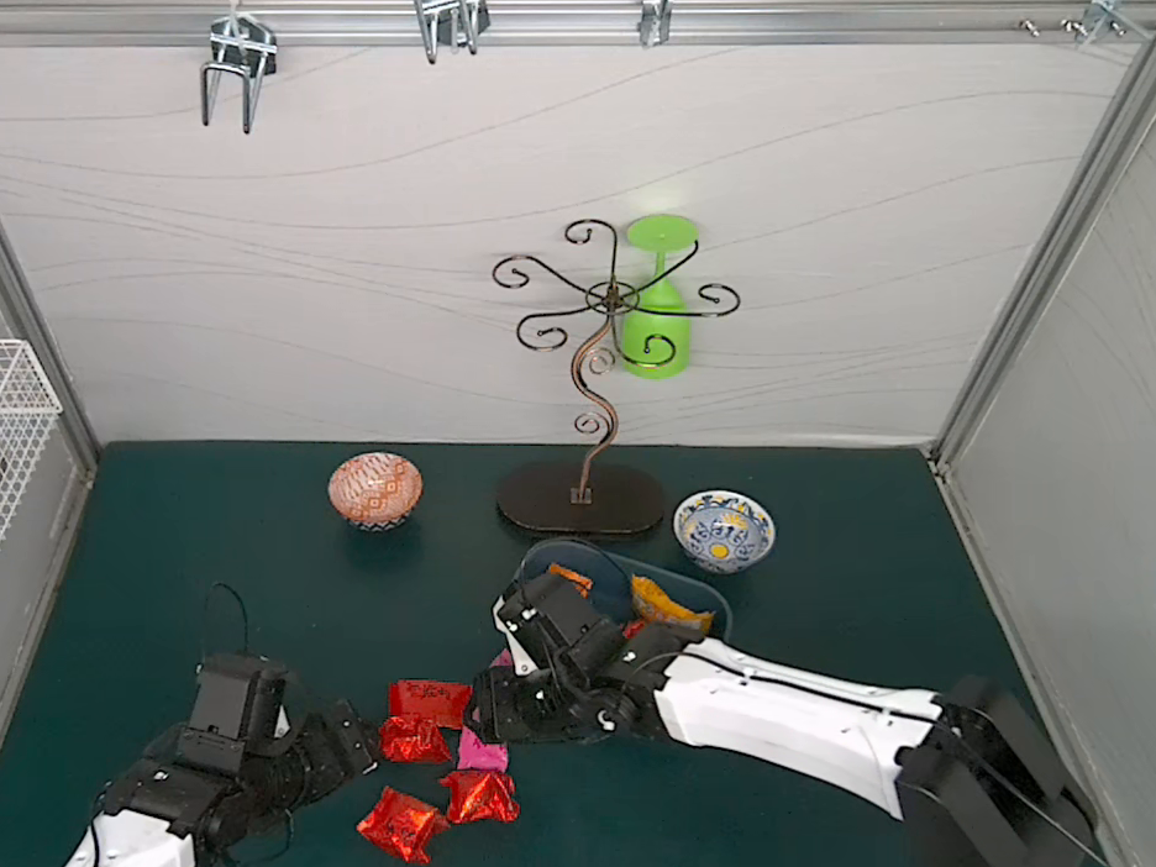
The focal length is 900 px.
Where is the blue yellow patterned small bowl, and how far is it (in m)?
(731, 531), 1.135 m
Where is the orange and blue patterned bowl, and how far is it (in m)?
(374, 489), 1.177 m
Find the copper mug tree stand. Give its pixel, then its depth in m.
(579, 498), 1.171 m
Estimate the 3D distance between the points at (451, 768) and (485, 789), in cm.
5.7
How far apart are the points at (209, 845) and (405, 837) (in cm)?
30.2
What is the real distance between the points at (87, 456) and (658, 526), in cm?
77.9
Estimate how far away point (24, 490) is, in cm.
75.8
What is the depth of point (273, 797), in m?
0.708
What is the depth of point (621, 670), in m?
0.656
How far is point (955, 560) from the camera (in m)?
1.145
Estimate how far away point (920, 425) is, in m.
1.239
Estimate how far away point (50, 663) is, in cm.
103.7
